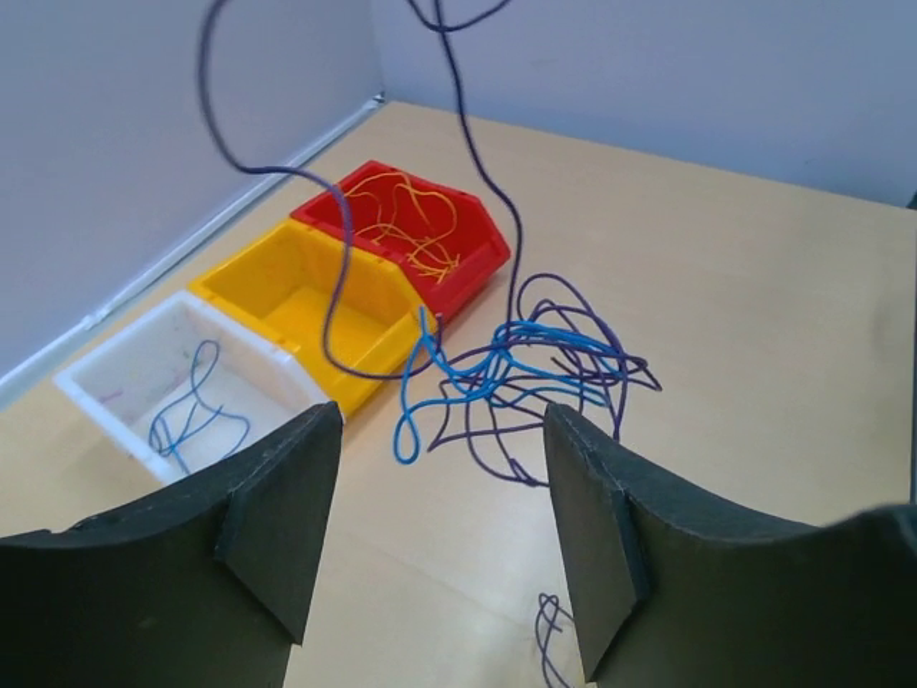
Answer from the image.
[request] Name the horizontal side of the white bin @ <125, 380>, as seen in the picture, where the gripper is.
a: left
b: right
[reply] b
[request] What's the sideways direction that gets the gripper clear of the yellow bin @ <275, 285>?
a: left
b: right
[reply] b
